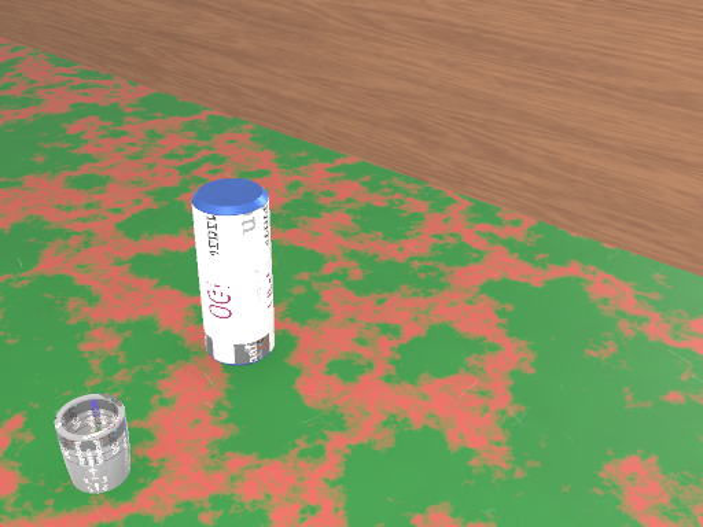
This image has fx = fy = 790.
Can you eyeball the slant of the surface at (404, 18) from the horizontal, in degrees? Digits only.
90
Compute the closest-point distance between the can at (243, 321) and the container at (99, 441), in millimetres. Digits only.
103
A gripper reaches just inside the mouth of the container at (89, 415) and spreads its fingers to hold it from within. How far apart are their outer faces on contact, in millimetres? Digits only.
33
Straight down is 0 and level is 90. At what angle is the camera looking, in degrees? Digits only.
59
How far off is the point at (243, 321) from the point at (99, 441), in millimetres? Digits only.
142
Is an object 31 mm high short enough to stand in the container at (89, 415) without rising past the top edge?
yes
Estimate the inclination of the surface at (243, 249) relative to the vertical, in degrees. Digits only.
0
